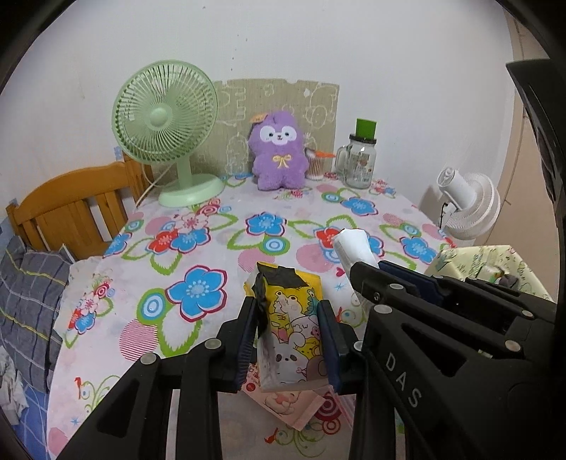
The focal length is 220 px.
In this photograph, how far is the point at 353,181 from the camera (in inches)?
21.09

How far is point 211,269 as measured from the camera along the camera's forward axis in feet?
0.977

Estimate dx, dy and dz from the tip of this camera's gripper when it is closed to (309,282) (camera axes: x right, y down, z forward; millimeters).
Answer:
(15, -13, 0)

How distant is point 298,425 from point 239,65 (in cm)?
70.5

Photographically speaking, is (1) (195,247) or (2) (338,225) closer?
(1) (195,247)

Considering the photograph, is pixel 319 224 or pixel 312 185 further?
pixel 312 185

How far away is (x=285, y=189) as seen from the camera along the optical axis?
522 millimetres

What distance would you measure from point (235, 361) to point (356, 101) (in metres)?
0.701

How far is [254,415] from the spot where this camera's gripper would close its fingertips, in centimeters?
12.0

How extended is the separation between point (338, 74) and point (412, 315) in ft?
2.176

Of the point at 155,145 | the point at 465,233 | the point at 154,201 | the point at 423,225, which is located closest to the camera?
the point at 155,145

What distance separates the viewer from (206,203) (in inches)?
18.20

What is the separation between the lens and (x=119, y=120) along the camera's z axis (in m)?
0.271

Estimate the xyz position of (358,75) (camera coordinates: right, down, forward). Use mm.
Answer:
(217, -508, 470)

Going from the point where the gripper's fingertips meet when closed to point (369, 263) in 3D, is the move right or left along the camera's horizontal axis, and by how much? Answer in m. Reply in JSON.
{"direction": "right", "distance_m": 0.058}

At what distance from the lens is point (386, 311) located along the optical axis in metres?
0.070

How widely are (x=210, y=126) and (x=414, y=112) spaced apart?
661 mm

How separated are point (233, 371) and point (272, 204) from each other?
1.355ft

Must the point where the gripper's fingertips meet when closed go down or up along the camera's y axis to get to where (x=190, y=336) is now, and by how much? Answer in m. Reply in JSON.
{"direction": "down", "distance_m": 0.065}

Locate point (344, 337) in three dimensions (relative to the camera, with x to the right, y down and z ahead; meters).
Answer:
(0.024, 0.036, 0.080)

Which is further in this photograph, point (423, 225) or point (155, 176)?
point (155, 176)

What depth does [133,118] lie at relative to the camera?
27.4 centimetres

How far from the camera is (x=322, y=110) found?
53.6 centimetres

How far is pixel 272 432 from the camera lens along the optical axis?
0.455 feet

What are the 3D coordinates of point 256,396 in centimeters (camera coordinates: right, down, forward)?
(-2.5, 13.2, 16.0)

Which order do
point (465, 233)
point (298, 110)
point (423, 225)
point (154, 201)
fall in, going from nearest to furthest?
point (423, 225)
point (154, 201)
point (298, 110)
point (465, 233)

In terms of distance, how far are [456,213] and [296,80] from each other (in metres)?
0.720
